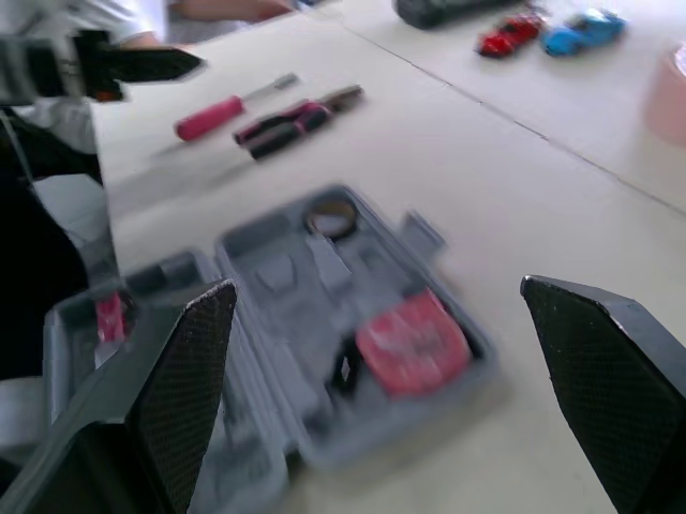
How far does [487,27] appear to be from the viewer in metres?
0.567

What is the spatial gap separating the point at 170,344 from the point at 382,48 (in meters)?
0.595

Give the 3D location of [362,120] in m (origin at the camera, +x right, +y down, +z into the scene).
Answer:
(0.021, -0.150, 0.453)

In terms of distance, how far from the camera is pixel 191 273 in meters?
0.321

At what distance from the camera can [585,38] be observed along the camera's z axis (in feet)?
1.544

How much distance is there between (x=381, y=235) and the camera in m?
0.310

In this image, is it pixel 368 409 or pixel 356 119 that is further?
pixel 356 119

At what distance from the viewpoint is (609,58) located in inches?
18.06

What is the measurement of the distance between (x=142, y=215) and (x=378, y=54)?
37.3 centimetres

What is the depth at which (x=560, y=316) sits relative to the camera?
85 millimetres

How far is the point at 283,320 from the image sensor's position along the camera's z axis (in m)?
0.283

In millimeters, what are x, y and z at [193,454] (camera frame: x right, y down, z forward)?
(-27, 35, 74)

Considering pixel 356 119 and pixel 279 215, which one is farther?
pixel 356 119

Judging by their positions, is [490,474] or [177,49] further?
[177,49]

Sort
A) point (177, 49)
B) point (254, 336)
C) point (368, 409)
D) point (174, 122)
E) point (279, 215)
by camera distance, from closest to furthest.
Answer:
1. point (368, 409)
2. point (254, 336)
3. point (279, 215)
4. point (177, 49)
5. point (174, 122)

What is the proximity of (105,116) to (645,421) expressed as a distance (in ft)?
2.254

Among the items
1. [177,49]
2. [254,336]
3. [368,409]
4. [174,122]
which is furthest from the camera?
[174,122]

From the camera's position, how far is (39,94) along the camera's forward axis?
37.5cm

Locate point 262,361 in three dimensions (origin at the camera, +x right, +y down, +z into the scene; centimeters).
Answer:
(-4.9, 6.2, 25.5)

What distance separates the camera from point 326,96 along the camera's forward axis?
1.573 ft

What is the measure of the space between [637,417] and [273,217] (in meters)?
0.300

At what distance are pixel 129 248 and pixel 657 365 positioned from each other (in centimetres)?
39.7

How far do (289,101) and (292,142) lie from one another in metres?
0.097
